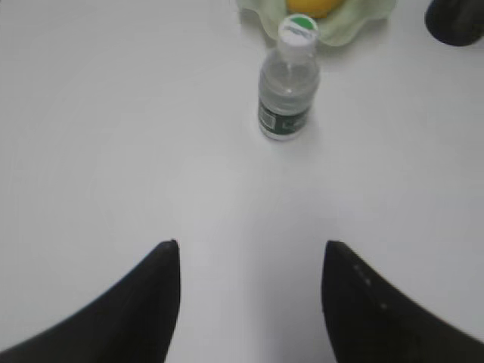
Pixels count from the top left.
the bottle near column 290, row 72 offset from gripper (L/R) (centimeters; positive means right) = 3.8
approach-axis distance from fingertips to the bottle near column 290, row 72 (centimeters) = 23.9
the bottle near column 290, row 72 up/down offset (gripper frame) (centimeters; count down as positive) = -3.7
